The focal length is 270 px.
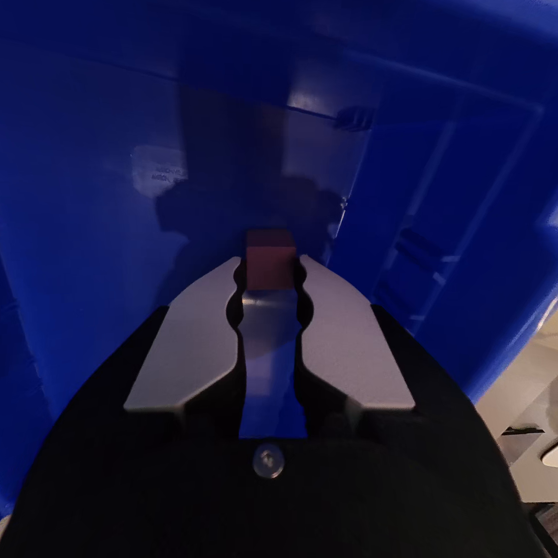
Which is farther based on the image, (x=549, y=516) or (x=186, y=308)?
(x=549, y=516)

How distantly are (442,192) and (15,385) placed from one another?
0.840ft

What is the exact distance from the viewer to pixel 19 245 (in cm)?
13.9

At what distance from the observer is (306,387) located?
0.072m

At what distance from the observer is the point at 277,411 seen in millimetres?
233

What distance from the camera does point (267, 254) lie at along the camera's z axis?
128 mm

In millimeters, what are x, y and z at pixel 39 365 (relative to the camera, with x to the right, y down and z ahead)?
(-167, 60, 181)

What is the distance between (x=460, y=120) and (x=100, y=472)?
0.132 metres

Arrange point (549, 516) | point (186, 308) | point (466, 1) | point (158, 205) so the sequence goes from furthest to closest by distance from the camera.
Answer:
point (549, 516)
point (158, 205)
point (186, 308)
point (466, 1)

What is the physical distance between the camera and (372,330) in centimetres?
8.5

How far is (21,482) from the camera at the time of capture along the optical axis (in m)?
0.187

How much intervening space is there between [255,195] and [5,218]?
0.419 feet

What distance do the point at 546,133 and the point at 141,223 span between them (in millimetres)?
158

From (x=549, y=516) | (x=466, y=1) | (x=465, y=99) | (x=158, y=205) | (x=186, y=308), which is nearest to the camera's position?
(x=466, y=1)

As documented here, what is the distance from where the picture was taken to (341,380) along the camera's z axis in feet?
0.229

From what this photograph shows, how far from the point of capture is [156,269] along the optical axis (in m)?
0.155

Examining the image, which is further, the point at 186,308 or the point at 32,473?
the point at 186,308

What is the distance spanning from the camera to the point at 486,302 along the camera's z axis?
0.076 m

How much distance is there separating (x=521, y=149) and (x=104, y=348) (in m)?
0.228

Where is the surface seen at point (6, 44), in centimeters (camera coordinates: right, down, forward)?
(-10.7, -9.2, 10.0)

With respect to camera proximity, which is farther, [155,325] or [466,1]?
[155,325]

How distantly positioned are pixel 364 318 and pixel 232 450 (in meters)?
0.057

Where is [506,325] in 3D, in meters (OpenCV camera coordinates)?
(0.059, 0.012, 0.070)
